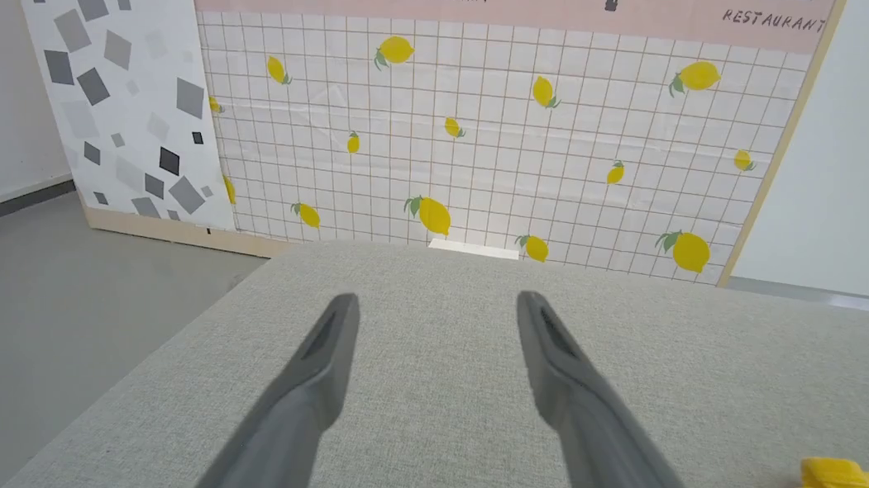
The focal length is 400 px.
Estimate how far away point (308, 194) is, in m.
1.01
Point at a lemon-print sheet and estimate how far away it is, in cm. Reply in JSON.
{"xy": [561, 145], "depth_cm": 83.2}
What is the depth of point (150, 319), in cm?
91.6
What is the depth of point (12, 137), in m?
1.14
